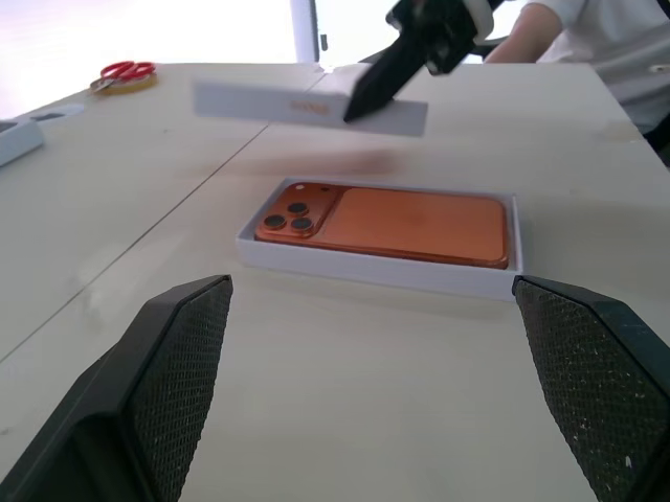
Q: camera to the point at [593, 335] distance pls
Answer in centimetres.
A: 7.2cm
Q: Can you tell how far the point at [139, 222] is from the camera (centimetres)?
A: 34.8cm
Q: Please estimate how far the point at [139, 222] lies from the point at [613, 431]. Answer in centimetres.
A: 35.7cm
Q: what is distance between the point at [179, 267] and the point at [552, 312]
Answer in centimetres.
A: 26.1cm
